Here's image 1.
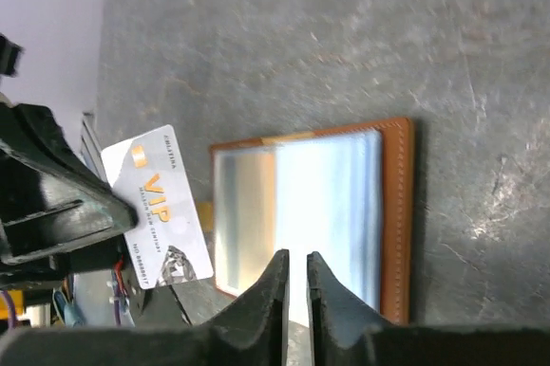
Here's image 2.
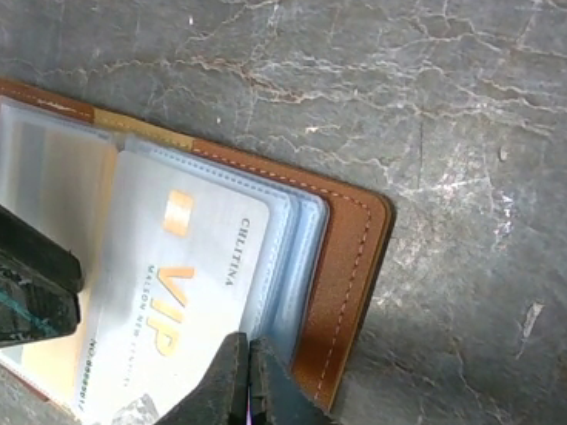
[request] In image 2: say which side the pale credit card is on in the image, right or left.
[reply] left
